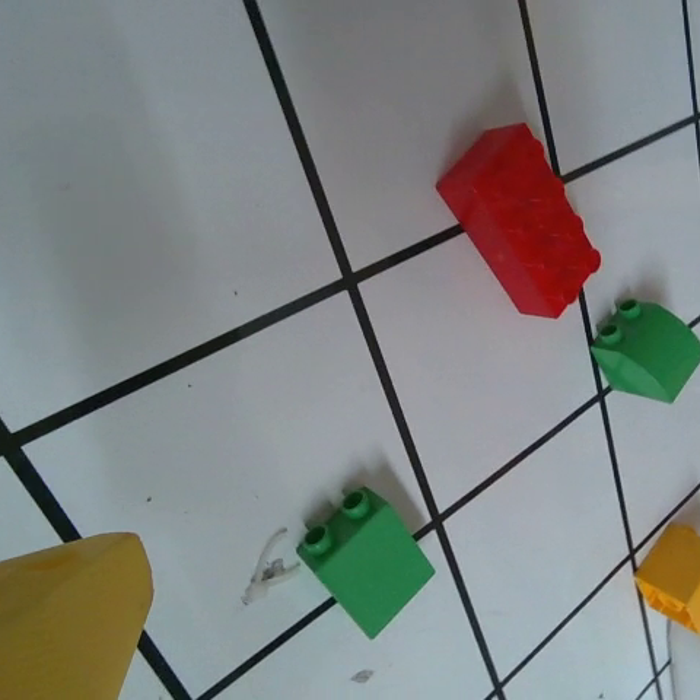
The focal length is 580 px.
If the red brick at (518, 219) stays put and the orange brick at (678, 579) is nudged so they separate, which way is the orange brick at (678, 579) nudged, left or right, as the camera sees it?
A: left
B: right
B
If the frame were rotated by one half-turn, where would the green brick at (646, 352) sit relative to the red brick at (518, 219), right or left?
A: left
B: right
A
Is a rightward sweep from the image centre the one that risks meeting the green brick at (646, 352)?
A: yes
B: no
A
Measuring in pixels up from the bottom edge of the photo, is the green brick at (646, 352) at a lesser height than the red brick at (518, 219)?
A: no
B: yes
B
Where would you grab the orange brick at (678, 579), its right or left side, to pull it out toward the nearest side edge of the image?
A: left
B: right
B
Suppose you skip the red brick at (518, 219) except when it is nearer the camera than the orange brick at (678, 579). Do you skip the red brick at (518, 219)?
A: yes
B: no
B
